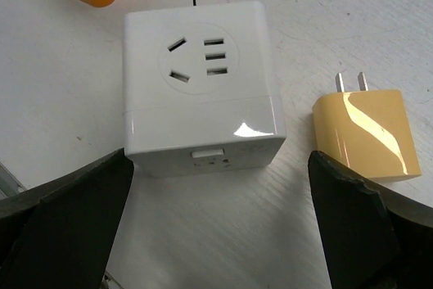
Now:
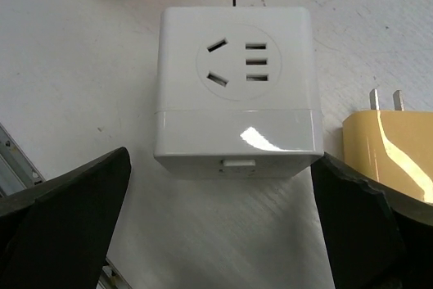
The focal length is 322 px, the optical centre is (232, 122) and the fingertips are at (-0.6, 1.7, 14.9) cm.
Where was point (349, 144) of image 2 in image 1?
[320, 128]
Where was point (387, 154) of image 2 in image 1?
[354, 134]
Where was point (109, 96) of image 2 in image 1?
[85, 105]
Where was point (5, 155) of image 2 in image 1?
out of view
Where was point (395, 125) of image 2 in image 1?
[361, 105]
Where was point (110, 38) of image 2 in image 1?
[81, 49]
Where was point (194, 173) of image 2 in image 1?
[170, 169]
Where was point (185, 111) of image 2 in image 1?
[151, 109]
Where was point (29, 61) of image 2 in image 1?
[4, 79]
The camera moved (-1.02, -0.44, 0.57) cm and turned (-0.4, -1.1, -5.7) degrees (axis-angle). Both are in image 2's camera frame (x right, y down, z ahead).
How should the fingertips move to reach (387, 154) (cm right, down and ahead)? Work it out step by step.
Match in image 1: (354, 134)
Lens distortion: small
Without the rotation = (354, 134) rotated by (0.4, 1.1, 5.7) degrees = (359, 144)
Disparity in x = 359 - 387 = -28 px
Pixels from centre = 359 - 232 = 127 px
Depth = (focal length * move right - pixels from centre * move ahead) / disparity = (322 * (-1.02) - 127 * 0.57) / (-28) = (-328.44 - 72.39) / (-28) = -400.83 / (-28) = 14.3 cm
Right of the camera = (x - centre x) * depth / focal length = (387 - 232) * 14.3 / 322 = 6.9 cm
Down from the camera = (y - centre y) * depth / focal length = (154 - 122) * 14.3 / 322 = 1.4 cm
From the fingertips = (right, down, depth) - fingertips = (6.9, 1.4, 14.3) - (-0.6, 1.7, 14.9) = (7.5, -0.3, -0.6) cm
Between the fingers? no
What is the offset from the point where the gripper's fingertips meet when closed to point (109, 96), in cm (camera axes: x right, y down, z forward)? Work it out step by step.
Match in image 1: (85, 105)
Lens distortion: small
Without the rotation = (85, 105) rotated by (0.4, 1.1, 5.7) degrees = (95, 89)
Disparity in x = 95 - 109 = -14 px
Pixels from centre = 95 - 232 = -137 px
Depth = (focal length * move right - pixels from centre * move ahead) / disparity = (322 * (-1.02) - (-137) * 0.57) / (-14) = (-328.44 - (-78.09)) / (-14) = -250.35 / (-14) = 17.9 cm
Right of the camera = (x - centre x) * depth / focal length = (109 - 232) * 17.9 / 322 = -6.8 cm
Down from the camera = (y - centre y) * depth / focal length = (96 - 122) * 17.9 / 322 = -1.4 cm
From the fingertips = (right, down, depth) - fingertips = (-6.8, -1.4, 17.9) - (-0.6, 1.7, 14.9) = (-6.2, -3.1, 3.0) cm
Between the fingers? no
